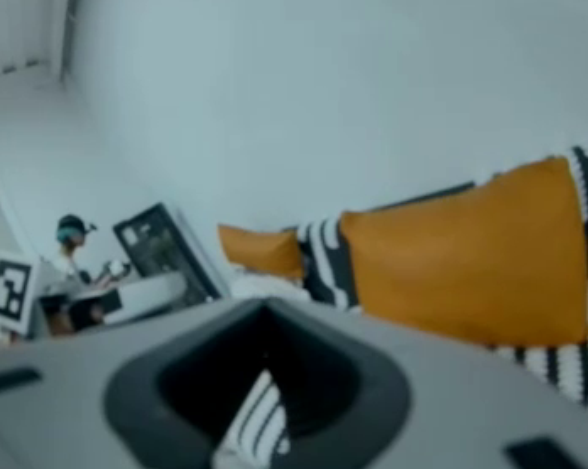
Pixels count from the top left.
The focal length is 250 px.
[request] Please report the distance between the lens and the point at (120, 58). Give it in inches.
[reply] 41.9 inches
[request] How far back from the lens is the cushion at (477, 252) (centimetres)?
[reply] 43.1 centimetres
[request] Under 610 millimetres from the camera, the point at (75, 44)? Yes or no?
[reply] no
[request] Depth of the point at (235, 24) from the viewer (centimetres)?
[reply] 64.1 centimetres
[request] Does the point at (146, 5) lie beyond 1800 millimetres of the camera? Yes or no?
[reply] no
